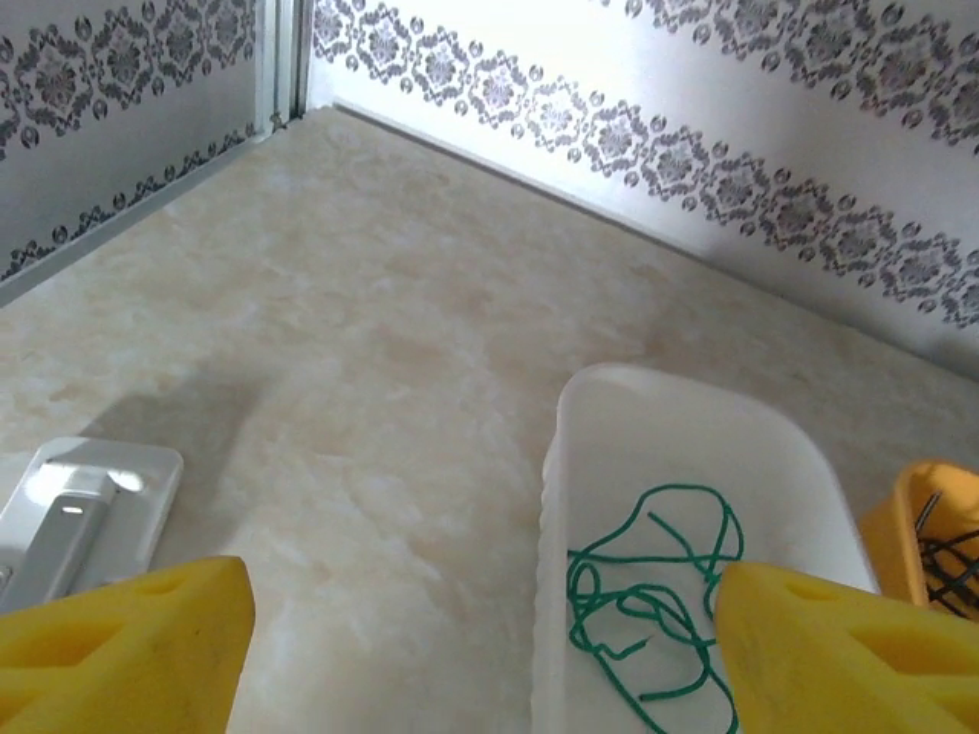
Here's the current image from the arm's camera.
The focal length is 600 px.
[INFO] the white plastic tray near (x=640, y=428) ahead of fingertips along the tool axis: 24.0 centimeters
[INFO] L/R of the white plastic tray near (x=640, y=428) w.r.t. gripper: right
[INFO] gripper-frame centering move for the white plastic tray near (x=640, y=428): right by 9.4 centimeters / down by 11.7 centimeters
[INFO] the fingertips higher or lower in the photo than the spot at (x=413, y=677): higher
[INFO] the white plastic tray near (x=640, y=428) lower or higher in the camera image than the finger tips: higher
